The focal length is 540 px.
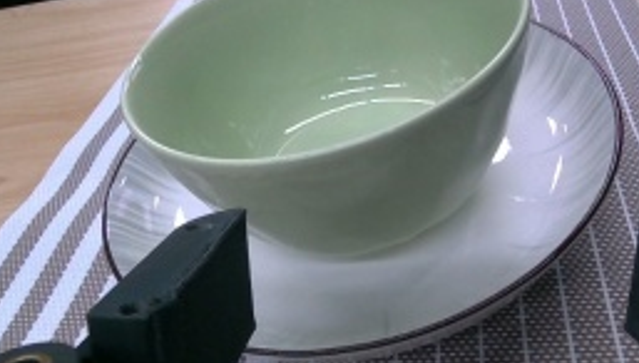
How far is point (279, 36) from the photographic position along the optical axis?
0.706ft

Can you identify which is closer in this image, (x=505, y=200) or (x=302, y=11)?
(x=505, y=200)

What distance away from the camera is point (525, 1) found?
0.142 m

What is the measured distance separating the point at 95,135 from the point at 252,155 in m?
0.137

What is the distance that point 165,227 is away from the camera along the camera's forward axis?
8.20 inches

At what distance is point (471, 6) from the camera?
0.603 ft

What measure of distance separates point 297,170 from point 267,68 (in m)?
0.103

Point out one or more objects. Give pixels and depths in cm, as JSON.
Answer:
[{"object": "green bowl", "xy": [331, 98], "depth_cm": 22.5}, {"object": "white plate", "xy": [540, 197], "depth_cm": 17.4}]

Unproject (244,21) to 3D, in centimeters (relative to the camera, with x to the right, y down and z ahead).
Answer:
(-2.6, -5.9, 20.9)

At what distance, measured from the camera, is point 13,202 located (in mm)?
286

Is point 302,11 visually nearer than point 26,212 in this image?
Yes

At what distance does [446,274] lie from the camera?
0.165 meters

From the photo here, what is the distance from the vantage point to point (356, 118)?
0.722 feet

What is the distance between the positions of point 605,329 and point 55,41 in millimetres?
430

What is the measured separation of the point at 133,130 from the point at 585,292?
0.450 ft

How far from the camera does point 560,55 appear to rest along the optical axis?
0.200 m

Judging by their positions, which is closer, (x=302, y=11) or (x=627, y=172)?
(x=627, y=172)

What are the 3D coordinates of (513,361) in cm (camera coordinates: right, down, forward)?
(5.5, 5.2, 14.6)
